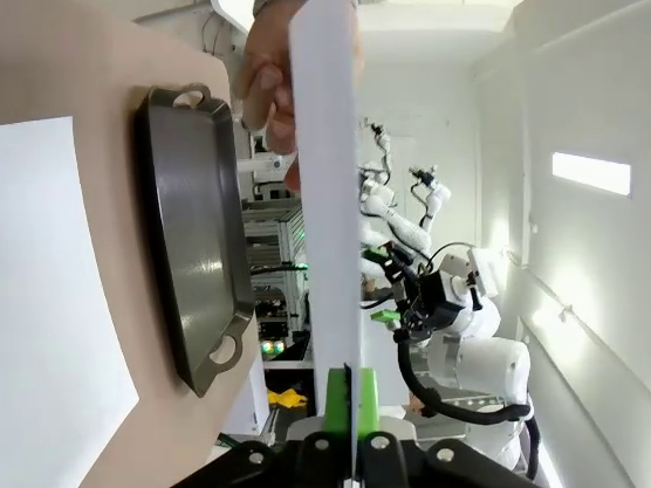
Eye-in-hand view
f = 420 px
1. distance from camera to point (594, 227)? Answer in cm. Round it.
253 centimetres
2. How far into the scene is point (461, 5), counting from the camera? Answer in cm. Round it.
377 centimetres
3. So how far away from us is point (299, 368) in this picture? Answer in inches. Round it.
101 inches
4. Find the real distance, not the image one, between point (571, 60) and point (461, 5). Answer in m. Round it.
1.73 metres
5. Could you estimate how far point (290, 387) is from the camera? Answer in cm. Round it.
260 centimetres
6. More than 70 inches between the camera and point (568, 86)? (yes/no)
yes
